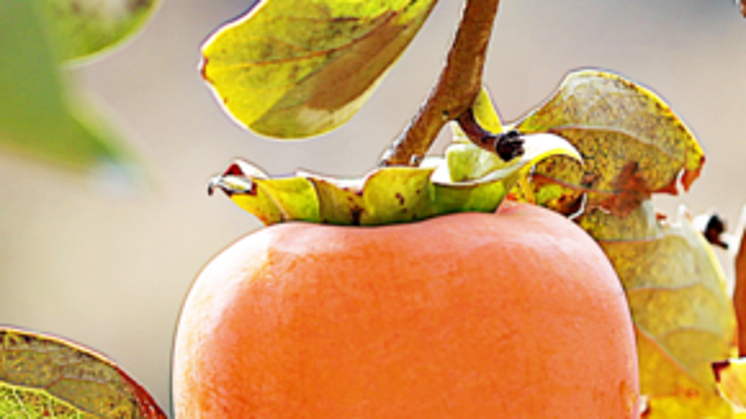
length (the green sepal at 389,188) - 2 in
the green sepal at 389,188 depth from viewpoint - 12 in
